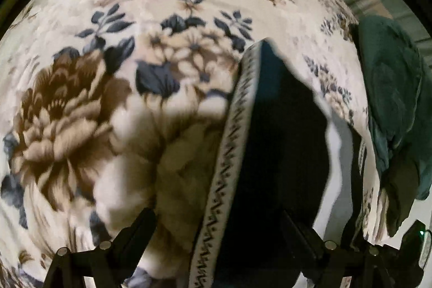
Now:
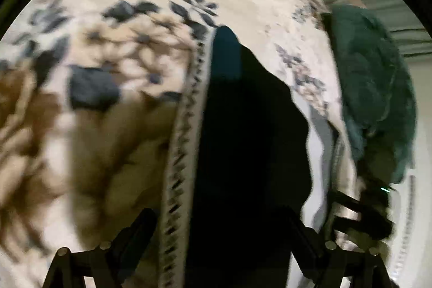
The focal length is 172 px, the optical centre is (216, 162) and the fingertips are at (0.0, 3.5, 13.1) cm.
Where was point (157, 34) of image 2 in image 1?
[204, 44]
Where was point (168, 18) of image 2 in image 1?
[213, 32]
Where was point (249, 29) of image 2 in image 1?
[280, 41]
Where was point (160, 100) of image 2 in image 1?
[209, 94]
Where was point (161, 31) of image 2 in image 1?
[207, 41]
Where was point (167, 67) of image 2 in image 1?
[213, 70]
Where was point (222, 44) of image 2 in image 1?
[267, 56]
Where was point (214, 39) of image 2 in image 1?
[261, 52]
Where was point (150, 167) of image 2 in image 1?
[197, 144]
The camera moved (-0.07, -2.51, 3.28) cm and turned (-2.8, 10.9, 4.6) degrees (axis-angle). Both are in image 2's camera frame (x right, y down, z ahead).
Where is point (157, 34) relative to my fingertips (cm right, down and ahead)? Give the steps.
Match in image 1: (204, 44)
Lens distortion: too large to triangulate
Depth by eye ≈ 11.2 cm
Right of the camera ≈ -5.2 cm
Down from the camera ≈ -11.1 cm
Offset = (right, down, depth) − fingertips = (-5.2, -11.1, 11.2) − (0.0, 3.5, 13.1) = (-5.2, -14.6, -1.9) cm
Between the fingers? no
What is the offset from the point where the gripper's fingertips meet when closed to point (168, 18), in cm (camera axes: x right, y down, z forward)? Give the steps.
Match in image 1: (213, 32)
Lens distortion: too large to triangulate
Depth by eye ≈ 11.6 cm
Right of the camera ≈ -4.6 cm
Down from the camera ≈ -13.7 cm
Offset = (right, down, depth) − fingertips = (-4.6, -13.7, 11.6) − (0.0, 3.5, 13.1) = (-4.6, -17.2, -1.5) cm
Between the fingers? no
